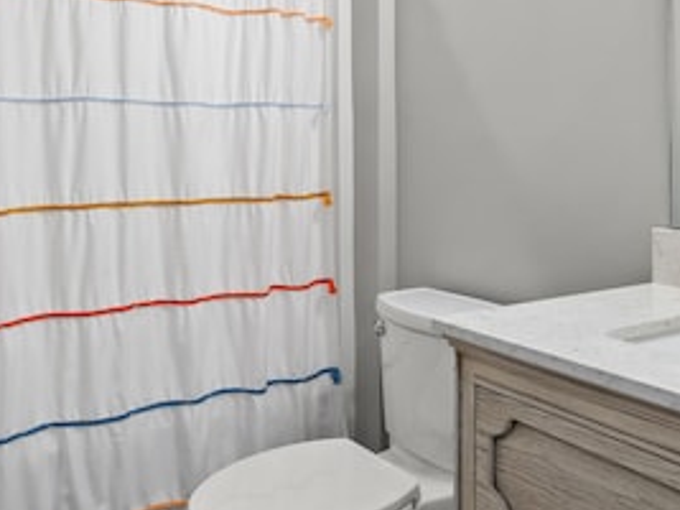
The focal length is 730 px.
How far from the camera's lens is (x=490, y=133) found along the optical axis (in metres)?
1.81

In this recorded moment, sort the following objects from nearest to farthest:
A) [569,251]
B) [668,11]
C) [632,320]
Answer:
[632,320]
[668,11]
[569,251]

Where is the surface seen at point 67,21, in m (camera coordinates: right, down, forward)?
(-0.65, -0.56, 1.64)

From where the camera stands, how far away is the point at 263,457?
1.70 meters

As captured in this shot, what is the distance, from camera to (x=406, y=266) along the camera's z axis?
7.04 ft

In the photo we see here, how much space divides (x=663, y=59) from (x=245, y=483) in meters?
1.20

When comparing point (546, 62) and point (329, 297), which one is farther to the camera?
point (329, 297)

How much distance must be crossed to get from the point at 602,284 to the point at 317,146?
880 millimetres

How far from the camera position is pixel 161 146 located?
183 cm

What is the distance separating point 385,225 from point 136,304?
29.2 inches

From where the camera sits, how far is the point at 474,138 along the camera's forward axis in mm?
1857

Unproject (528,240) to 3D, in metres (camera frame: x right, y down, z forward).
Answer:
(0.44, -0.04, 1.75)

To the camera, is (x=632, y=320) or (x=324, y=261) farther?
(x=324, y=261)

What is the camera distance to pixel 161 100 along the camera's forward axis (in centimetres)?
181

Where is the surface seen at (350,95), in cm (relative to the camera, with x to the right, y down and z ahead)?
(3, -48, 214)

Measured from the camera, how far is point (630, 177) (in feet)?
5.00

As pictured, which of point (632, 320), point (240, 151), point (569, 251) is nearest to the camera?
point (632, 320)

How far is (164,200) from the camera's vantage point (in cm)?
185

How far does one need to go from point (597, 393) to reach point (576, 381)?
3 centimetres

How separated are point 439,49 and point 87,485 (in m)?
1.42

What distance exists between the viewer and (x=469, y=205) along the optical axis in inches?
74.8

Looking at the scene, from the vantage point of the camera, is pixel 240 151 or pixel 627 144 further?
pixel 240 151

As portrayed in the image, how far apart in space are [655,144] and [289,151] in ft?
3.17
